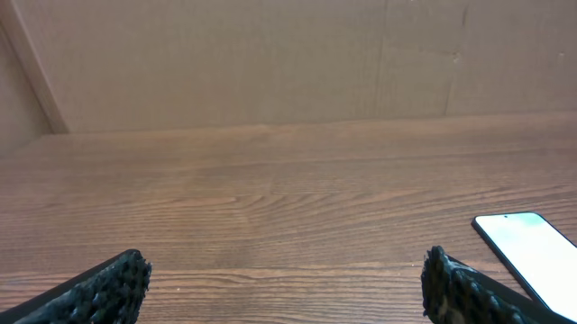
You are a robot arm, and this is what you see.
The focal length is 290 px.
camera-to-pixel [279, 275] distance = 29.1 centimeters
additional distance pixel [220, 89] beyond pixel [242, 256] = 28.1 centimeters
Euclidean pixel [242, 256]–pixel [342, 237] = 11.3 centimeters
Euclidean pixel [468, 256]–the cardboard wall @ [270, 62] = 45.5 centimeters
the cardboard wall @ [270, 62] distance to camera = 56.8 centimeters
